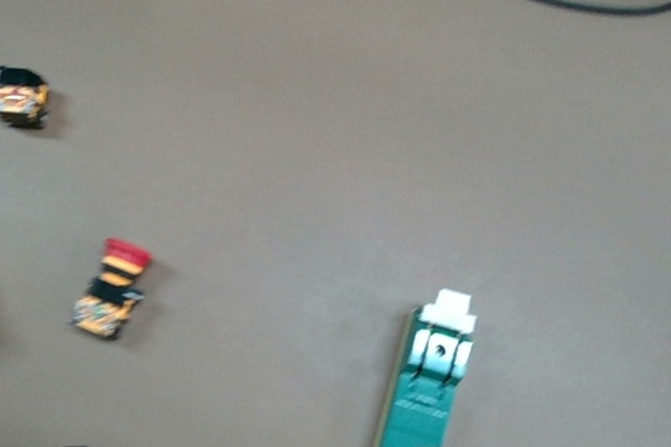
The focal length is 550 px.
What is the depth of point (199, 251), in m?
0.456
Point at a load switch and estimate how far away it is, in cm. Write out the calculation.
Location: (426, 380)
Edge pixels: (393, 372), (455, 391)
Span in pixels = √((455 - 393)² + (391 - 372)²) = 65 px
Actual span ≈ 4.7 cm
Depth = focal length × actual span / span in pixels = 550 × 4.7 / 65 = 39.8 cm
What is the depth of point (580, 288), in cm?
44.9
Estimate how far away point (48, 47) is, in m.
0.493
